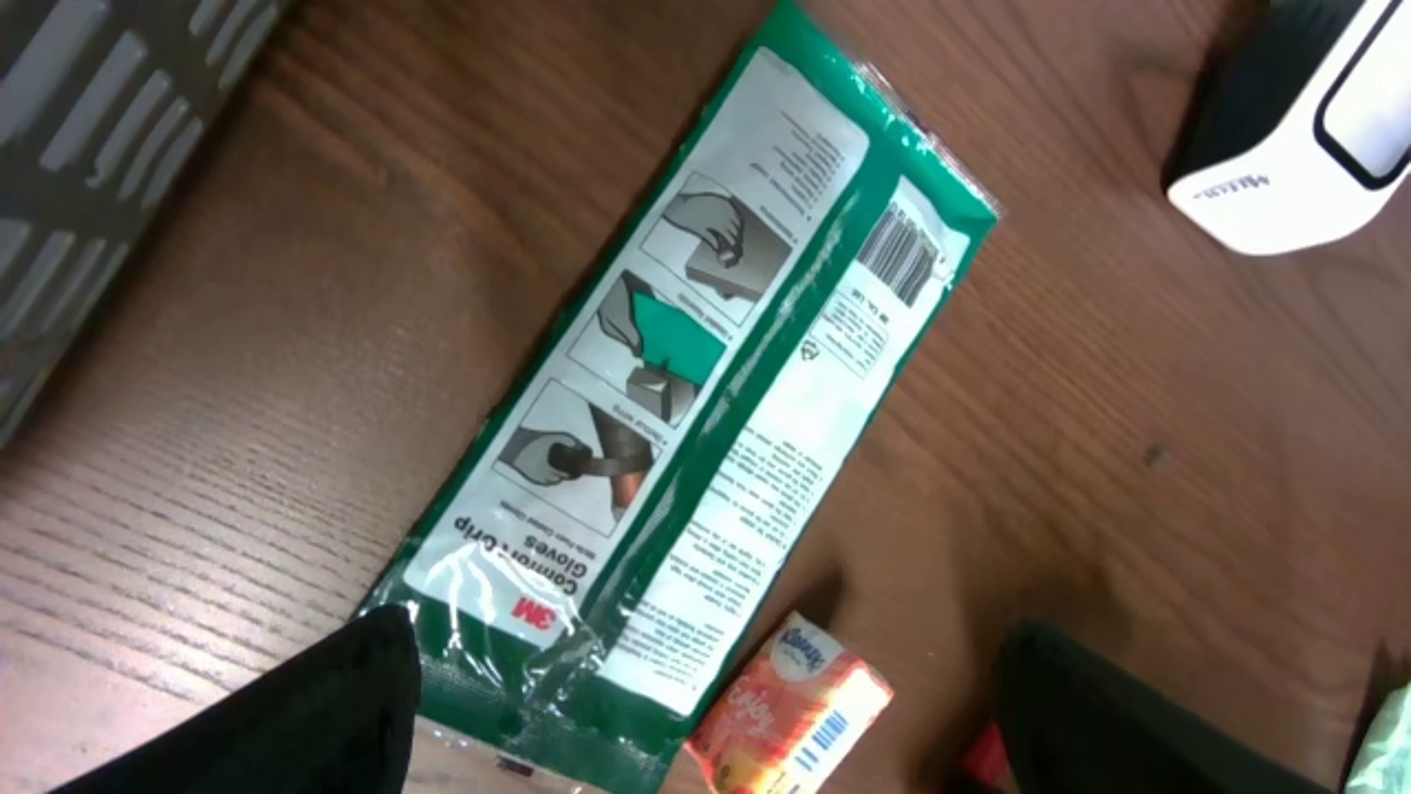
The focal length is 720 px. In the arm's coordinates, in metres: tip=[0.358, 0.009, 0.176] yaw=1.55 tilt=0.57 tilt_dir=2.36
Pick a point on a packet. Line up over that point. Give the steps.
Packet: at (605, 537)
Spot straight below the gripper: (511, 466)
Gap right in the picture ≈ 0.034 m
Gap up in the picture ≈ -0.028 m
Picture right, in the arm's axes = (cos(yaw), sin(yaw)) = (cos(1.55), sin(1.55)) = (0.021, 1.000)
Picture up, in the arm's axes = (-sin(yaw), cos(yaw)) = (-1.000, 0.021)
Move = gap right * picture right + gap up * picture up = 0.034 * (0.021, 1.000) + (-0.028) * (-1.000, 0.021) = (0.029, 0.033) m
Goal = tip + move = (0.358, 0.009) + (0.029, 0.033) = (0.387, 0.042) m
Distance to move = sqrt(0.029^2 + 0.033^2) = 0.044 m
Lined up already (within 0.02 m)? 0.044 >= 0.02, so no
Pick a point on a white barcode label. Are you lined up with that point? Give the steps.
White barcode label: at (898, 254)
Spot straight below the gripper: (511, 466)
Gap right in the picture ≈ 0.161 m
Gap up in the picture ≈ 0.083 m
Picture right, in the arm's axes = (cos(yaw), sin(yaw)) = (cos(1.55), sin(1.55)) = (0.021, 1.000)
Picture up, in the arm's axes = (-sin(yaw), cos(yaw)) = (-1.000, 0.021)
Move = gap right * picture right + gap up * picture up = 0.161 * (0.021, 1.000) + 0.083 * (-1.000, 0.021) = (-0.080, 0.163) m
Goal = tip + move = (0.358, 0.009) + (-0.080, 0.163) = (0.278, 0.172) m
Distance to move = sqrt((-0.080)^2 + 0.163^2) = 0.182 m
Lined up (within 0.02 m)? 0.182 >= 0.02, so no
